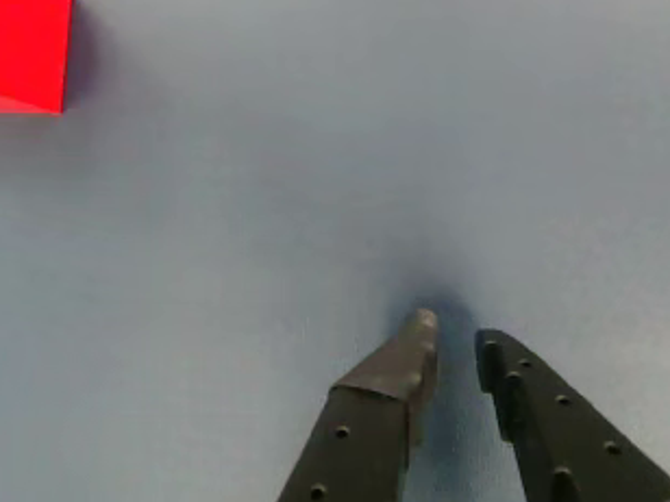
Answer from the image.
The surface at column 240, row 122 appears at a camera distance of 6.1 inches.
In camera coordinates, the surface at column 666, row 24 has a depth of 5.4 inches.
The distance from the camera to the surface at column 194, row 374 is 6.3 inches.
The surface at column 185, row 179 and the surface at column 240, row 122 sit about 0.9 inches from each other.
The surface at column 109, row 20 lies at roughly 6.3 inches from the camera.
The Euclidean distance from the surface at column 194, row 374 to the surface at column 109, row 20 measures 4.2 inches.
